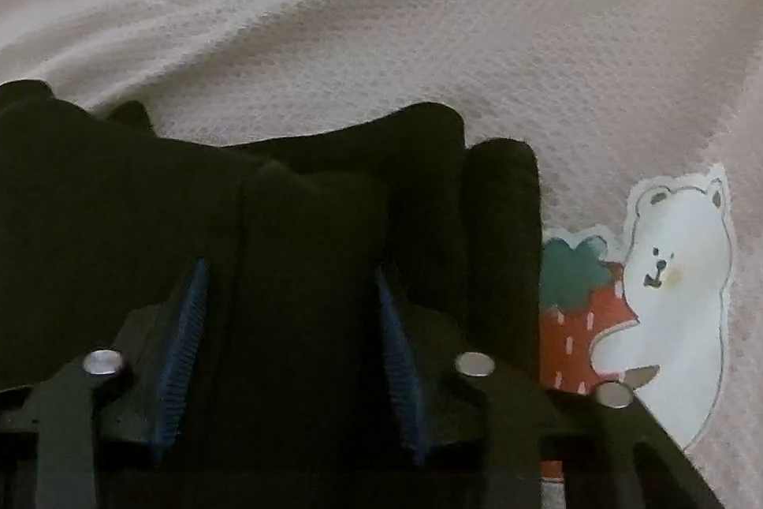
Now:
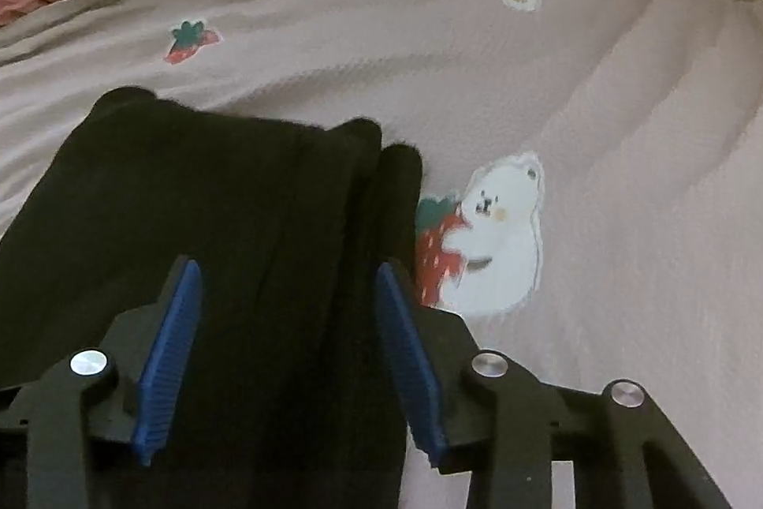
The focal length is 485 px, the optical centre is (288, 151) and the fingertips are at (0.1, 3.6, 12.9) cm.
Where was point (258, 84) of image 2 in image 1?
[250, 11]
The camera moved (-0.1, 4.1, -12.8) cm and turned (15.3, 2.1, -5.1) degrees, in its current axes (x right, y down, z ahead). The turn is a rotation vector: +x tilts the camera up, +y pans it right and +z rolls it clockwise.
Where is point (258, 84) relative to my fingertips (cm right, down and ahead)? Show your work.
In image 1: (250, 11)
Lens distortion: small
With the camera's turn undone = (250, 11) rotated by (-15.3, -2.1, 5.1) degrees = (240, 140)
Shift in y = 140 − 84 = 56 px
Pixels from centre = 140 − 151 = -11 px
Depth = (focal length × move down − pixels from centre × move ahead) ÷ shift = (485 × 4.1 − (-11) × (-12.8)) ÷ 56 = (1988.5 − 140.8) ÷ 56 = 1847.7 ÷ 56 = 33.0 cm
Right of the camera = (x − centre x) × depth ÷ focal length = (258 − 288) × 33.0 ÷ 485 = -2.0 cm
Down from the camera = (y − centre y) × depth ÷ focal length = (84 − 151) × 33.0 ÷ 485 = -4.6 cm
From the fingertips = (right, down, depth) − fingertips = (-2.0, -4.6, 33.0) − (0.1, 3.6, 12.9) = (-2.1, -8.2, 20.1) cm
If I closed now, would that point be between the fingertips? no
